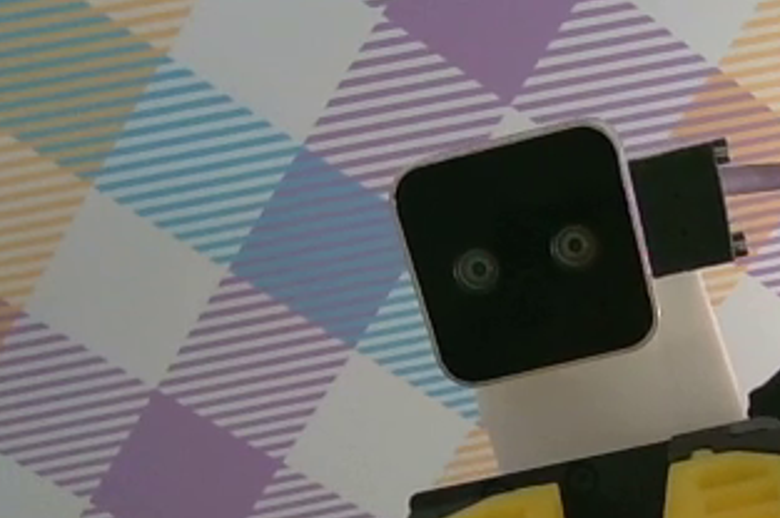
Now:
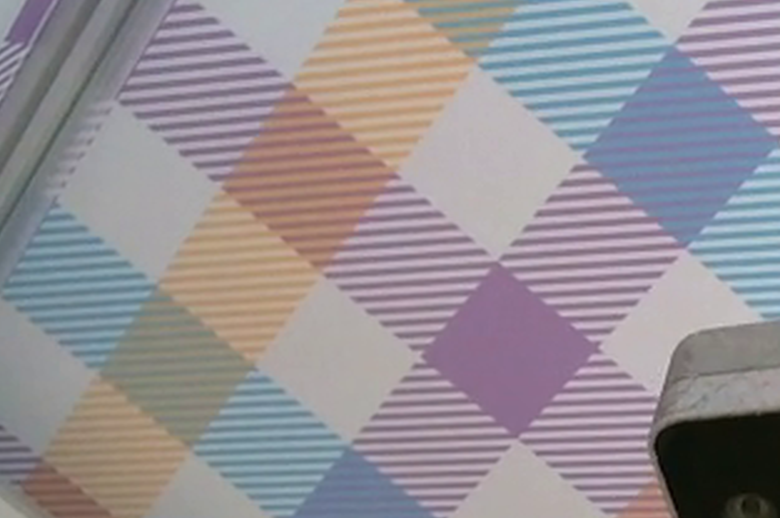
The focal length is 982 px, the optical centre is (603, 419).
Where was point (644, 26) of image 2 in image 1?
[267, 129]
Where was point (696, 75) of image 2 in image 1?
[331, 173]
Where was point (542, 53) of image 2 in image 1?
[162, 168]
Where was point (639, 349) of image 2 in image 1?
[325, 458]
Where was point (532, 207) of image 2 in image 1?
[182, 328]
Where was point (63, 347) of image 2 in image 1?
out of view
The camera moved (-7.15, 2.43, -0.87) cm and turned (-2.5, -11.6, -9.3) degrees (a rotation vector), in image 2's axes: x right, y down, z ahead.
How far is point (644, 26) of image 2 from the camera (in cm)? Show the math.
In image 1: (267, 129)
Lens distortion: small
With the camera's turn undone = (267, 129) rotated by (2.5, 11.6, 9.3) degrees = (526, 62)
Parallax in x = 526 − 644 = -118 px
Pixels from centre = 526 − 603 = -77 px
Depth = (focal length × move right − pixels from centre × move ahead) ÷ parallax = (982 × (-7.15) − (-77) × (-0.87)) ÷ (-118) = (-7021.3 − 66.99) ÷ (-118) = -7088.29 ÷ (-118) = 60.1 cm
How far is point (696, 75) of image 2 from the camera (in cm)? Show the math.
In image 1: (331, 173)
Lens distortion: small
With the camera's turn undone = (331, 173) rotated by (2.5, 11.6, 9.3) degrees = (579, 111)
Parallax in x = 579 − 696 = -117 px
Pixels from centre = 579 − 603 = -24 px
Depth = (focal length × move right − pixels from centre × move ahead) ÷ parallax = (982 × (-7.15) − (-24) × (-0.87)) ÷ (-117) = (-7021.3 − 20.88) ÷ (-117) = -7042.18 ÷ (-117) = 60.2 cm
